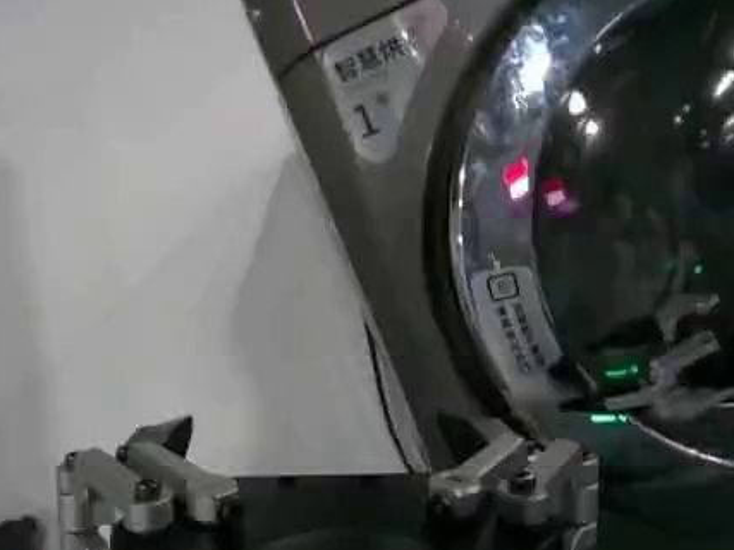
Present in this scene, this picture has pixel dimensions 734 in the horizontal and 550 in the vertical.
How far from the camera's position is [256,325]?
128.4 cm

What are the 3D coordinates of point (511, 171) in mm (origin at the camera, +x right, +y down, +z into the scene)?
(122, -89, 513)

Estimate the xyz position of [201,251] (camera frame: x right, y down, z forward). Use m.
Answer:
(-0.386, -0.054, 1.289)

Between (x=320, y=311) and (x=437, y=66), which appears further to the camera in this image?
(x=320, y=311)

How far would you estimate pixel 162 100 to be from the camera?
4.262 feet

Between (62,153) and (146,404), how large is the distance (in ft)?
2.093

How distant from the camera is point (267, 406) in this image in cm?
127.9

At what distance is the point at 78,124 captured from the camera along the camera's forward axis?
129.7 cm

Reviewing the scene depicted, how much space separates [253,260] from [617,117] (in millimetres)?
905

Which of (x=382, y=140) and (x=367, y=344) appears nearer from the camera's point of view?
(x=382, y=140)

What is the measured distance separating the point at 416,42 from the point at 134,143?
3.169ft

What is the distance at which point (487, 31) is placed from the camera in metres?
0.539

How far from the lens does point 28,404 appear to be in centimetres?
127.7

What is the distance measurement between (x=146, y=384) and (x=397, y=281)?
3.074 feet

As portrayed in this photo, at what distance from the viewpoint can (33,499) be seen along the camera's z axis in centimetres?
127.2

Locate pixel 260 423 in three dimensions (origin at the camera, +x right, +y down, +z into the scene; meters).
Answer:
(-0.248, 0.343, 1.278)

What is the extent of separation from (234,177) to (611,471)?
1.014m

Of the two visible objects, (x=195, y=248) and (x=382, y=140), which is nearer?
(x=382, y=140)

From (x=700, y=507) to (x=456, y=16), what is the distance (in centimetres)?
48.4

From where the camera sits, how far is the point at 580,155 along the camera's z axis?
0.525 meters

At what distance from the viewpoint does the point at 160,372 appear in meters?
1.281
